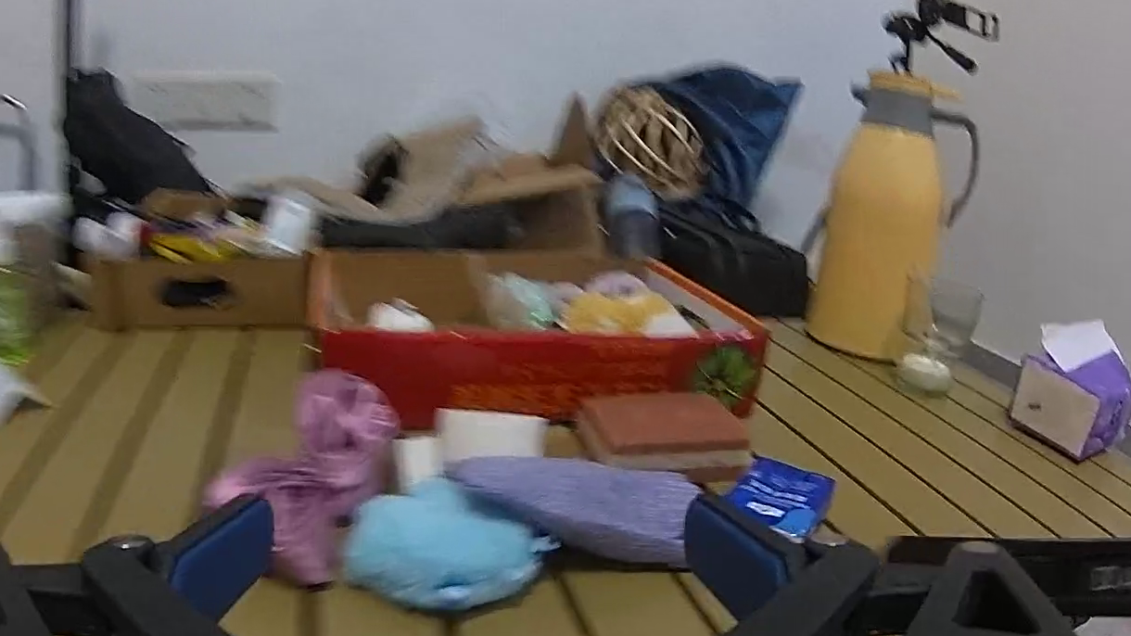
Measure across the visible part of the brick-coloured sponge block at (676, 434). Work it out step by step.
Physical size: about 11.2 cm
Edges: (577, 414), (749, 449)
Size in the image = sqrt((749 - 577)^2 + (449 - 414)^2) = 176 px
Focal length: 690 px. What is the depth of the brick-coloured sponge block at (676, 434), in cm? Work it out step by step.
Distance from the camera = focal length * physical size / size in the image = 690 * 11.2 / 176 = 43.9 cm
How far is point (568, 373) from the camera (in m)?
0.46
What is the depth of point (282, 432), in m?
0.44
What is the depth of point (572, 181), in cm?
80.2
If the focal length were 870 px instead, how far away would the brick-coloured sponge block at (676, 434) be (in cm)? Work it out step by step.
Distance from the camera = focal length * physical size / size in the image = 870 * 11.2 / 176 = 55.4 cm
